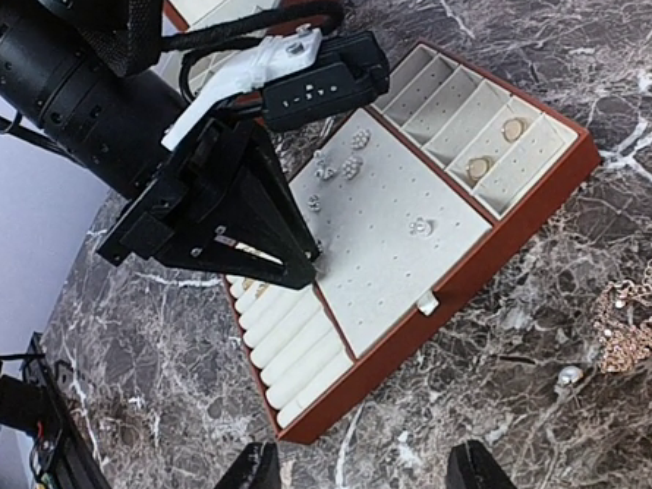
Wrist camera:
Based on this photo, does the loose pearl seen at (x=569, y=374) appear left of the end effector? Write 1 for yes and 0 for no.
0
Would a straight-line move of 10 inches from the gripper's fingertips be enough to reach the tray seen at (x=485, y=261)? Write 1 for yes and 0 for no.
1
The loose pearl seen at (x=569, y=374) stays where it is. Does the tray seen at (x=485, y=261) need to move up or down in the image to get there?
Down.
